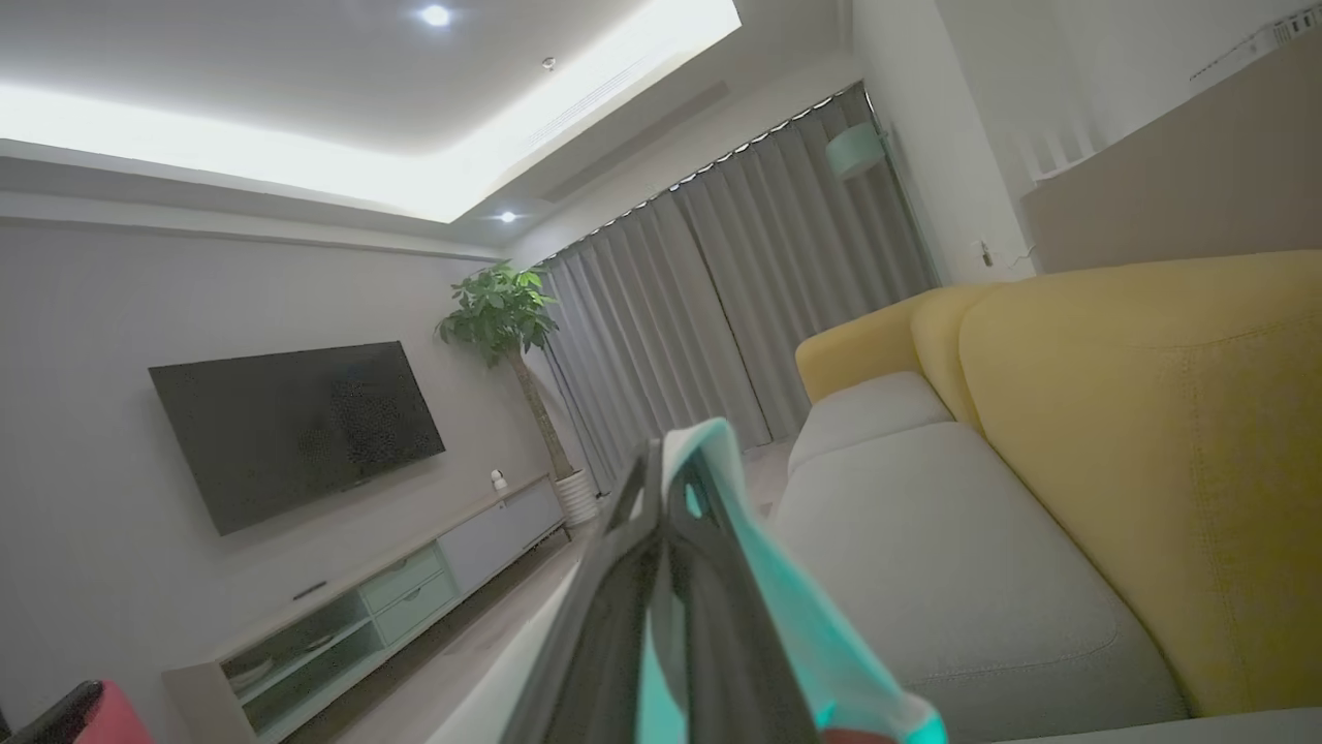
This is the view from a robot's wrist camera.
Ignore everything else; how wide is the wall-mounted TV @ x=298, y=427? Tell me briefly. About 73 centimetres across.
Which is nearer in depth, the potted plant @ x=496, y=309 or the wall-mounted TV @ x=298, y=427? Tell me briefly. That would be the wall-mounted TV.
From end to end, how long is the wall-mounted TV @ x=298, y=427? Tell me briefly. Approximately 122 centimetres.
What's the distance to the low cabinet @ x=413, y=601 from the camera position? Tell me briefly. About 232 centimetres.
